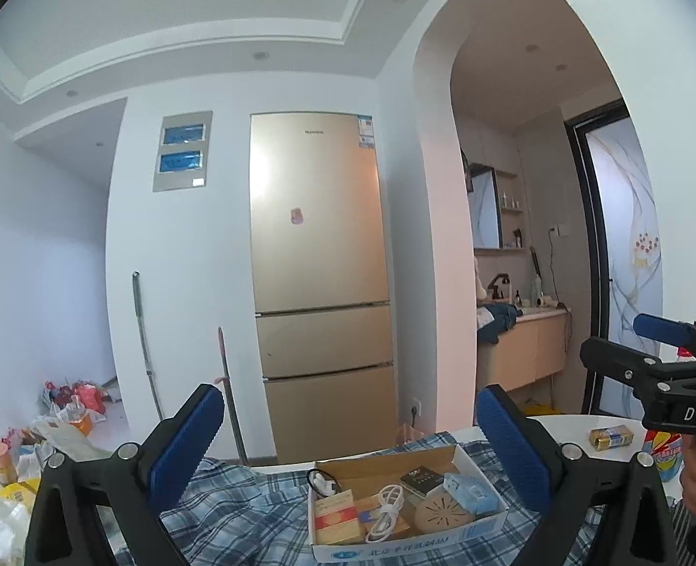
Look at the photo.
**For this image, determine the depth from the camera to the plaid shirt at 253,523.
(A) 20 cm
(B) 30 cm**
B

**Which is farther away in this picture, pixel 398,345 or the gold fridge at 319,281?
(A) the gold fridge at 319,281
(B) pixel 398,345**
B

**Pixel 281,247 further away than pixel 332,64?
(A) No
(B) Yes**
A

